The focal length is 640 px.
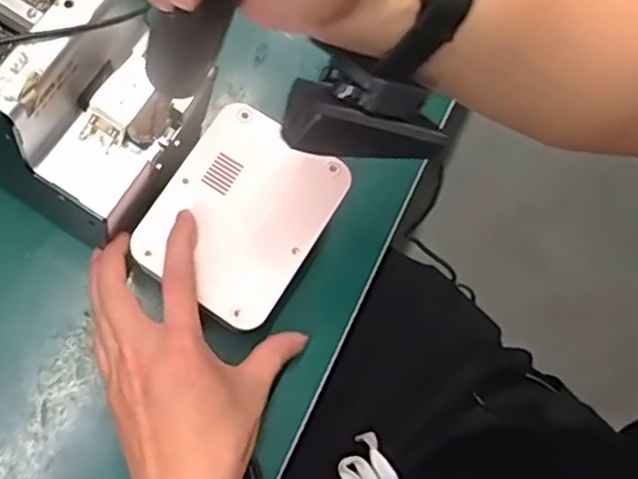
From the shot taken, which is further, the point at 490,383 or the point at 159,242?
the point at 490,383

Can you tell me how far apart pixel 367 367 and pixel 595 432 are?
19.6 centimetres

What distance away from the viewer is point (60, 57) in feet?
0.989

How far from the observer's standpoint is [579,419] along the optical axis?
22.97 inches

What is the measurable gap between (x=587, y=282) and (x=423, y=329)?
0.924 metres

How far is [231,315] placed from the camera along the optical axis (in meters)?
0.390

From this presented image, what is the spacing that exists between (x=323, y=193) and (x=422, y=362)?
180 mm

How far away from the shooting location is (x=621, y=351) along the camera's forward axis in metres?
1.381

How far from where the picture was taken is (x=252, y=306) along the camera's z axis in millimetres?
395

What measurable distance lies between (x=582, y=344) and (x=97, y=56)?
122.8cm

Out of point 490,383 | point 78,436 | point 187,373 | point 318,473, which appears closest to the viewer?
point 187,373

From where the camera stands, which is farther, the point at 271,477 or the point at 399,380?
the point at 399,380

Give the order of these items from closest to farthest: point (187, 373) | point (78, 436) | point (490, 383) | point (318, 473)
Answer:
1. point (187, 373)
2. point (78, 436)
3. point (318, 473)
4. point (490, 383)

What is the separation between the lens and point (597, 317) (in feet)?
4.501

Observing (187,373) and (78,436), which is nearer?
(187,373)

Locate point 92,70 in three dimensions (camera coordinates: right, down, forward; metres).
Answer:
(-0.137, -0.102, 0.361)

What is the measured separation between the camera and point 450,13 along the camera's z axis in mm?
270

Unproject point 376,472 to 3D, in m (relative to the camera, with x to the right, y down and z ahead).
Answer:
(0.036, 0.174, 0.504)

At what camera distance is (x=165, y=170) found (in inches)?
15.51

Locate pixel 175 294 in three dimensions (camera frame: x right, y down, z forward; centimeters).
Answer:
(-8.4, 3.2, 35.9)

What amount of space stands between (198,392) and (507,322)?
1.117m

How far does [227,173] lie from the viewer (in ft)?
1.333

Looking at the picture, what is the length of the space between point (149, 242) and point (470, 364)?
0.277m
